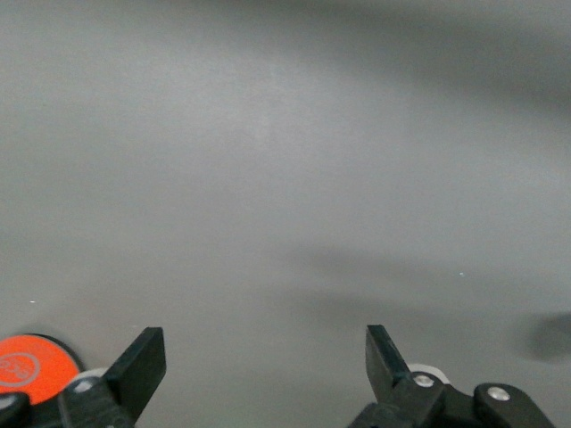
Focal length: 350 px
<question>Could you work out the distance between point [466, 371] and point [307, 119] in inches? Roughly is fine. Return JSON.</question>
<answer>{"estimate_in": 19}</answer>
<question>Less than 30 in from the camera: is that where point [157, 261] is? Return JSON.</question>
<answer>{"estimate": true}</answer>
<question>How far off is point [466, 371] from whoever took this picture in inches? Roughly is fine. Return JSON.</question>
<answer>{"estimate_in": 22}</answer>
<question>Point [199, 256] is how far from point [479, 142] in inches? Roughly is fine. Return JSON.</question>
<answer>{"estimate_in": 19}</answer>
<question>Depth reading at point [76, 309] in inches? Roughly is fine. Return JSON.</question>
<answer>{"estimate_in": 24}</answer>
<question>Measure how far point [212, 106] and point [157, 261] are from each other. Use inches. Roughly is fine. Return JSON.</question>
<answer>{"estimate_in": 11}</answer>
